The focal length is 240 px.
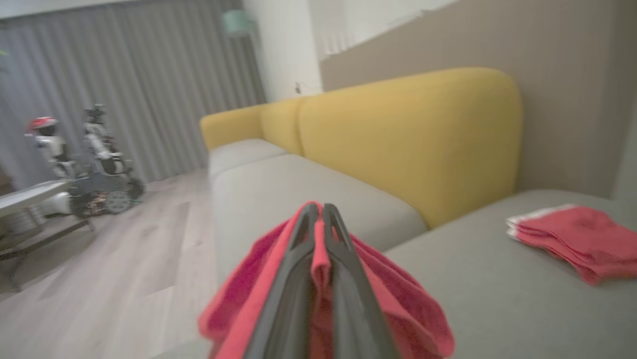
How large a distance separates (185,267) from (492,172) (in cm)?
135.2

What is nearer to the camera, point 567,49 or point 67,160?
point 567,49

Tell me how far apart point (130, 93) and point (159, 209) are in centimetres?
175.7

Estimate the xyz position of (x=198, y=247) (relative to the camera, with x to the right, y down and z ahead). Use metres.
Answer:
(-0.683, 0.322, 1.374)

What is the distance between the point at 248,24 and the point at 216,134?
4.333ft

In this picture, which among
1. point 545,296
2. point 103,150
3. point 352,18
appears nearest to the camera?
point 545,296

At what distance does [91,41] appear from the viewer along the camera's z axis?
256.0cm

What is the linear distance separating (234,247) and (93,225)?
218.7 centimetres

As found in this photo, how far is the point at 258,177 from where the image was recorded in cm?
113.5

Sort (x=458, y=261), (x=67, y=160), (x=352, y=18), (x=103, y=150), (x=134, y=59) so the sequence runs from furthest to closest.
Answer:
1. (x=134, y=59)
2. (x=67, y=160)
3. (x=103, y=150)
4. (x=352, y=18)
5. (x=458, y=261)

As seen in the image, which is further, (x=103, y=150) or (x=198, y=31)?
(x=198, y=31)

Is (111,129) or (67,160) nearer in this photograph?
(67,160)

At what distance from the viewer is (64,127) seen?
8.731ft

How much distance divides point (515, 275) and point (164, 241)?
5.682ft

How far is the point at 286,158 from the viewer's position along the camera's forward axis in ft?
4.71

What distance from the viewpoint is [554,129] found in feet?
2.07

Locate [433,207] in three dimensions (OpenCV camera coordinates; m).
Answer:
(0.332, 0.047, 0.703)

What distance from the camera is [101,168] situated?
2211 mm

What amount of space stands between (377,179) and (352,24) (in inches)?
53.19

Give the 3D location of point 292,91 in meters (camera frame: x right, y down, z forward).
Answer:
(-0.250, -0.959, 2.361)

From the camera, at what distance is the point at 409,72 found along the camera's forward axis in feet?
3.39

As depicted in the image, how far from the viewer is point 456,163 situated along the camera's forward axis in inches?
24.56

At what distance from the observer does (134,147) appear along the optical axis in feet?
9.82
